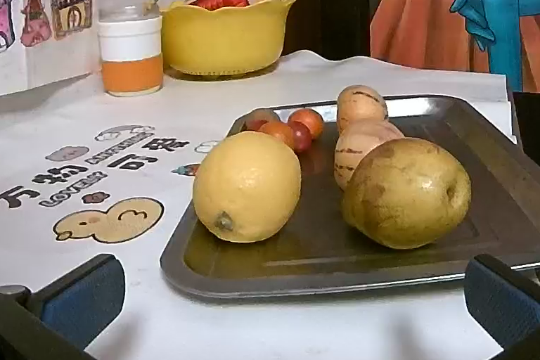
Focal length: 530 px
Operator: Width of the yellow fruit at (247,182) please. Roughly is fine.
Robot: 2 inches
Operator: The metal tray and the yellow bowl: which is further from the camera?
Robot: The yellow bowl
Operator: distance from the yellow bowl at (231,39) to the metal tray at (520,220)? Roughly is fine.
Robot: 19 inches
